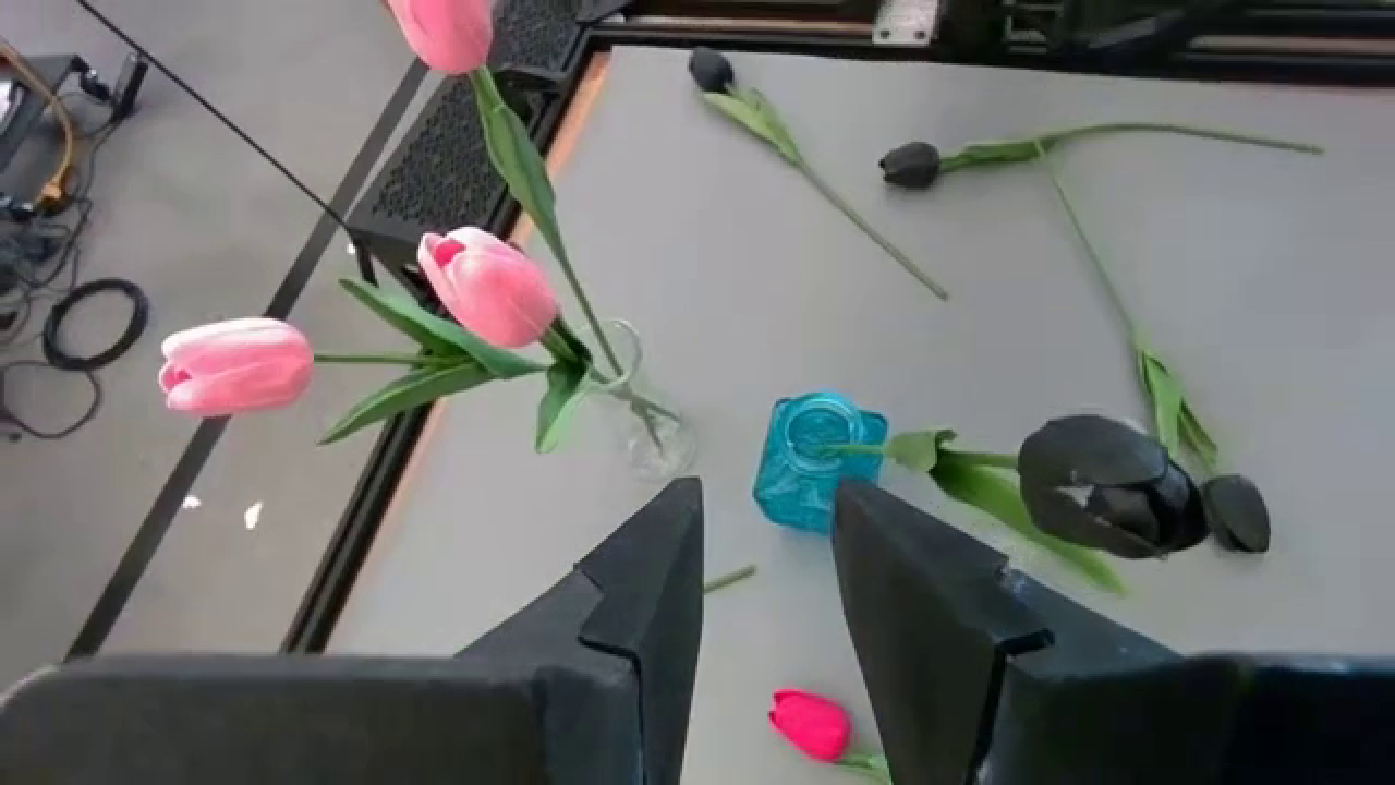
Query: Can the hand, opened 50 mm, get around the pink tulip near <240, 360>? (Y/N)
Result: Y
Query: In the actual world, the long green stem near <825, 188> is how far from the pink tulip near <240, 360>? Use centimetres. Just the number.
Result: 46.7
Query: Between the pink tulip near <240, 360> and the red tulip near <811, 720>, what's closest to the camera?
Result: pink tulip
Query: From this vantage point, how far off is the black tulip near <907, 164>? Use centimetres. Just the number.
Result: 56.0
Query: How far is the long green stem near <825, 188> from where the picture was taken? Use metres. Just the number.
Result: 0.589
